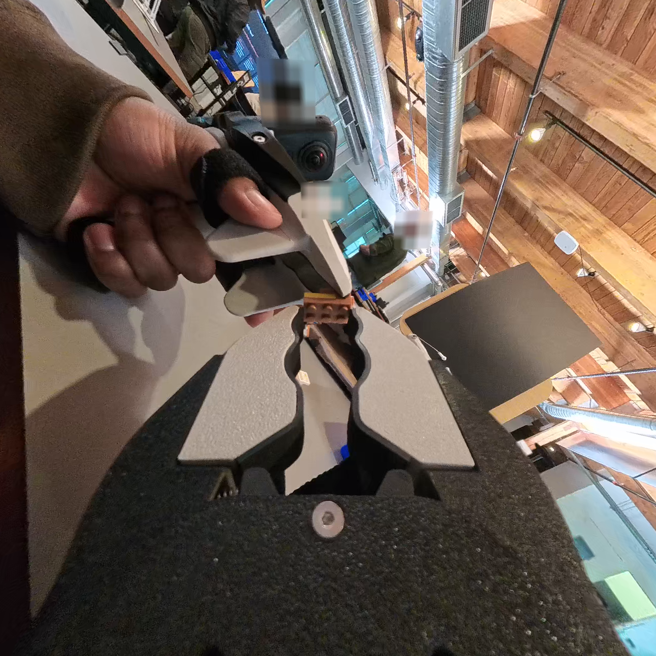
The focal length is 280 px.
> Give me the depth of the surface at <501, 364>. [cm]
around 66.6 cm
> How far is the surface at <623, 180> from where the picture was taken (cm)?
around 258.8 cm
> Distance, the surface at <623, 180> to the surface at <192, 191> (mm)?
around 3974 mm
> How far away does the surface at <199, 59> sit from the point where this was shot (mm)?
around 2494 mm
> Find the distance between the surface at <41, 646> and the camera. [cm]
around 3.9 cm
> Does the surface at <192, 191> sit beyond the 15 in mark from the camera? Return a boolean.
false
